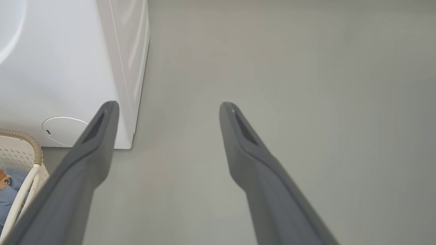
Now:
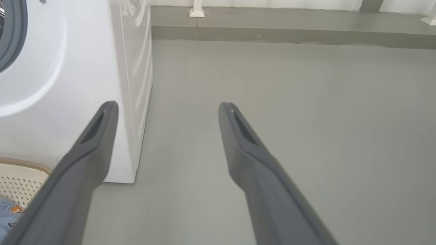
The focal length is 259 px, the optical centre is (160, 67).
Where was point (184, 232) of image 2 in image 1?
[188, 199]
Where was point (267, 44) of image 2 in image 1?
out of view
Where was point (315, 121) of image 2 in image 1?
[331, 76]
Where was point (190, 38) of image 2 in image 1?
out of view
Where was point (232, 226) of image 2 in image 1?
[241, 191]
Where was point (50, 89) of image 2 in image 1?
[18, 43]
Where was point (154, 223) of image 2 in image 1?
[155, 191]
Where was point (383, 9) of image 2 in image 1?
out of view
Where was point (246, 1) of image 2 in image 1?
out of view
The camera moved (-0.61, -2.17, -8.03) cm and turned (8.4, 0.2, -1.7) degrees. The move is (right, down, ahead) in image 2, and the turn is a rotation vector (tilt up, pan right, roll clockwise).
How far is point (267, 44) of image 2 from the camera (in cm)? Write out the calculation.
Match in image 1: out of view, so can't triangulate
Estimated depth ≈ 104.2 cm
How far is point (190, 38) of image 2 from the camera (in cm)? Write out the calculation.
Match in image 1: out of view, so can't triangulate
Estimated depth ≈ 108.2 cm
